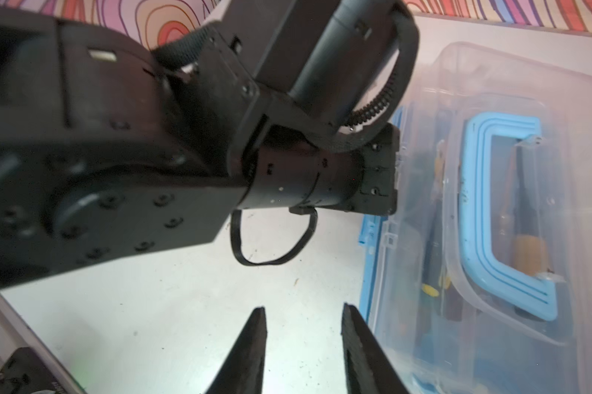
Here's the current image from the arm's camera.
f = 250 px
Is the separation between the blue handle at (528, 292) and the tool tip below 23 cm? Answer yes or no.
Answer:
Yes
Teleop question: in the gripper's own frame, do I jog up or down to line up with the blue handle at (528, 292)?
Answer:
Down
